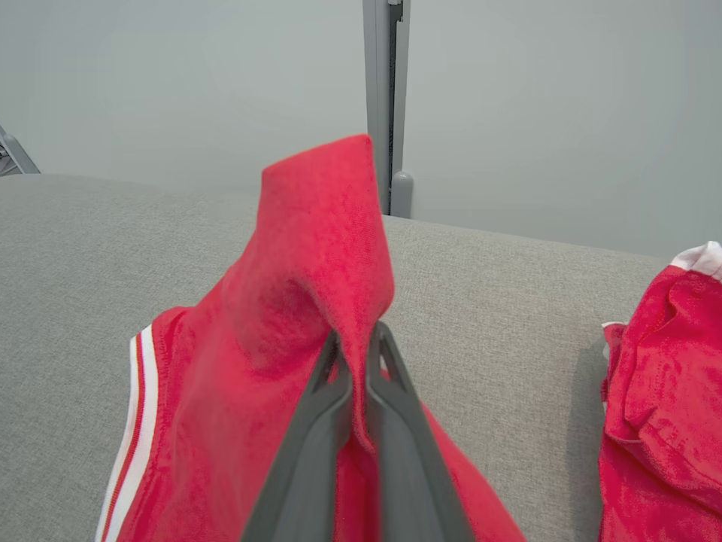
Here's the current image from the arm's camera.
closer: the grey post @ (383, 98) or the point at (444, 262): The point at (444, 262)
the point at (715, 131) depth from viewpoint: 49.1 cm
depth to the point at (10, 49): 71.2 cm
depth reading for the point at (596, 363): 26.0 cm
